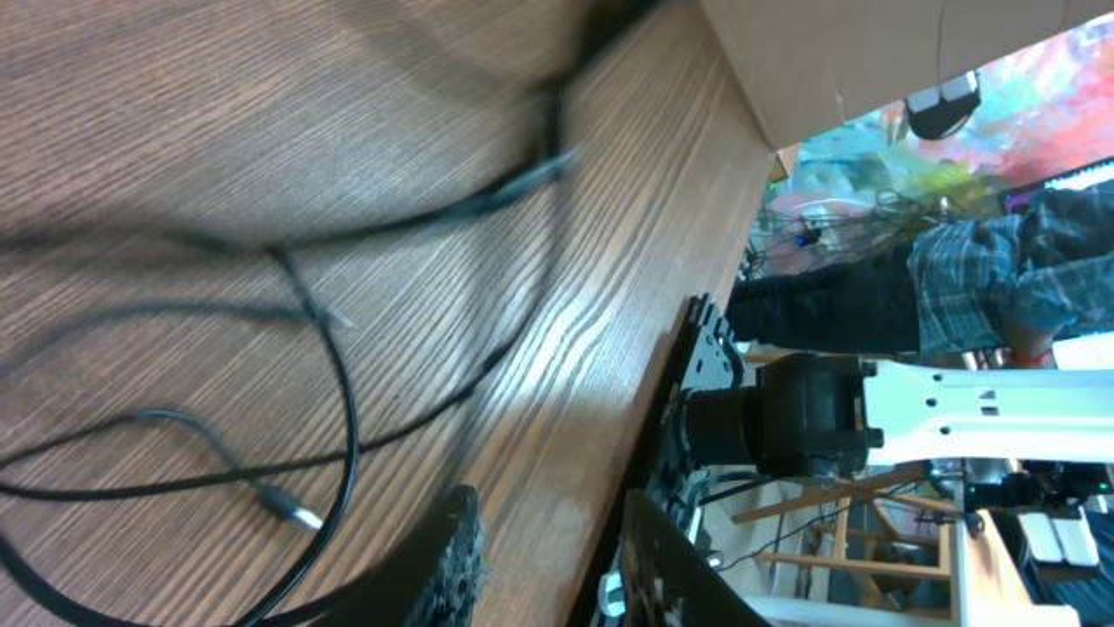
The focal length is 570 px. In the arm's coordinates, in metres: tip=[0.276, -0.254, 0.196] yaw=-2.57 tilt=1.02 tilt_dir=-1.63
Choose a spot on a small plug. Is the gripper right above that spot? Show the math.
Small plug: at (275, 498)
Where the gripper would land: (214, 497)
Gap right in the picture ≈ 0.026 m
Gap up in the picture ≈ -0.001 m
Picture right, in the arm's axes = (cos(yaw), sin(yaw)) = (cos(-2.57), sin(-2.57)) = (-0.841, -0.541)
Picture up, in the arm's axes = (-sin(yaw), cos(yaw)) = (0.541, -0.841)
Move = gap right × picture right + gap up × picture up = 0.026 × (-0.841, -0.541) + (-0.001) × (0.541, -0.841) = (-0.022, -0.013) m
Goal = tip + move = (0.276, -0.254) + (-0.022, -0.013) = (0.254, -0.267) m
Length of the move = √((-0.022)² + (-0.013)²) = 0.026 m
Lined up (within 0.02 m)? 0.026 ≥ 0.02, so no
